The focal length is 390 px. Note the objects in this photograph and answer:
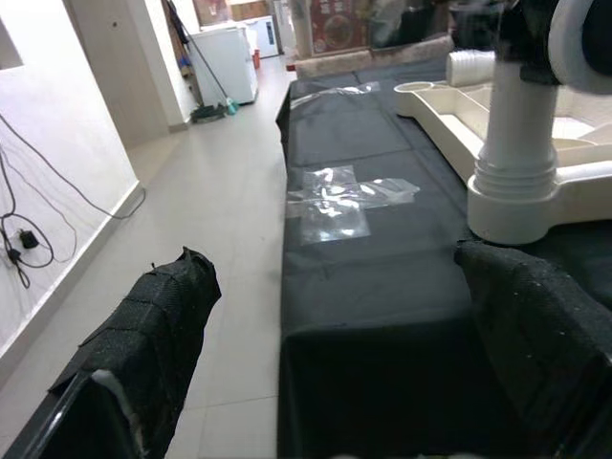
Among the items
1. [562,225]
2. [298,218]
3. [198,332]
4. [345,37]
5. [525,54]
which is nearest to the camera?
[198,332]

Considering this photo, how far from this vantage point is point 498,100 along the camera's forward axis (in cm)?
23.7

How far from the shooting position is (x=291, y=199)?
399 mm

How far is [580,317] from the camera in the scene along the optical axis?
0.065 m

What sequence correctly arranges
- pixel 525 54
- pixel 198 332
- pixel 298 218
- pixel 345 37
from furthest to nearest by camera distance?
pixel 345 37
pixel 298 218
pixel 525 54
pixel 198 332

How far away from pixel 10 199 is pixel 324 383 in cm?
149.3

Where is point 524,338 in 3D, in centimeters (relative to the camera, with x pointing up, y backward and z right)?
(-2.0, -7.5, 4.1)

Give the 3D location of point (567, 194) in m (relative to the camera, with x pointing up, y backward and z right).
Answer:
(0.027, -0.265, 0.173)

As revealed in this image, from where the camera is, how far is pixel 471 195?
274 millimetres

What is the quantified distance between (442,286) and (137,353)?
219mm

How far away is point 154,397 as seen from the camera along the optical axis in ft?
0.227

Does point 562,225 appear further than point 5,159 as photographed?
No

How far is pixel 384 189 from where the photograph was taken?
1.272 feet

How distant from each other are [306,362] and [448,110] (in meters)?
0.422

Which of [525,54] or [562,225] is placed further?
[562,225]

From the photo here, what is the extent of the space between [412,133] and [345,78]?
42.7 centimetres

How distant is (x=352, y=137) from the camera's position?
0.534 meters

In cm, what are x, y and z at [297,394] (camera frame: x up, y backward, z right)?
(-9.6, -23.6, -0.8)

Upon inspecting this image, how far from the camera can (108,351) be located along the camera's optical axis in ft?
0.205

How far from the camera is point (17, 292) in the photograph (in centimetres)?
128.6

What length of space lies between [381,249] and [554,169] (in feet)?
0.410

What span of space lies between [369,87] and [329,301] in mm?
605

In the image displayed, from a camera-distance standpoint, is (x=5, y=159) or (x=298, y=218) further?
(x=5, y=159)
